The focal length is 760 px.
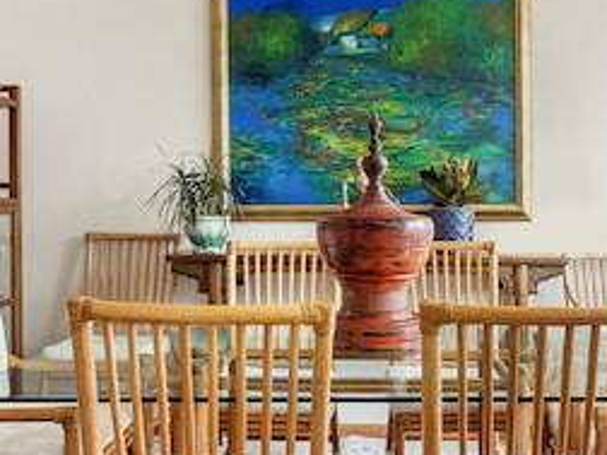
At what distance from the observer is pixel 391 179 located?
155 inches

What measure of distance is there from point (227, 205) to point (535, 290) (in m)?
1.58

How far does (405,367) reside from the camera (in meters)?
2.01

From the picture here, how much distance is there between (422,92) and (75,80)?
1818mm

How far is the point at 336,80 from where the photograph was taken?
3941mm

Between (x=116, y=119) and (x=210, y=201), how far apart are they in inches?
29.0

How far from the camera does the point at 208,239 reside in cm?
371

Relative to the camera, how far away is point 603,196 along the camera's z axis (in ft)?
12.7

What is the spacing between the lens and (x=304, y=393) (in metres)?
1.88

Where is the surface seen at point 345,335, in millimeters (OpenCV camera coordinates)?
(127, 309, 2183)

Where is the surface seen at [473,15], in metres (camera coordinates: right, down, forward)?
(0.89, -1.11, 3.88)

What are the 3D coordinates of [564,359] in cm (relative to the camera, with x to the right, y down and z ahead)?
(53, 26, 148)

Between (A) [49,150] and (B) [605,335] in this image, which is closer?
(B) [605,335]

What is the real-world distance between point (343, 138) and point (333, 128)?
0.23 feet

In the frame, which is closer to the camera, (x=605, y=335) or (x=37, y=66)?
(x=605, y=335)

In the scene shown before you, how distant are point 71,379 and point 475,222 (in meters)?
2.40

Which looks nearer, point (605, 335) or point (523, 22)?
point (605, 335)

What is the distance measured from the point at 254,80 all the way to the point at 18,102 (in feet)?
3.79

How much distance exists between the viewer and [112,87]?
13.3ft

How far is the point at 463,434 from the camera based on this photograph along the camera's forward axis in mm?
1433

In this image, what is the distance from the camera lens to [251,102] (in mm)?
3985
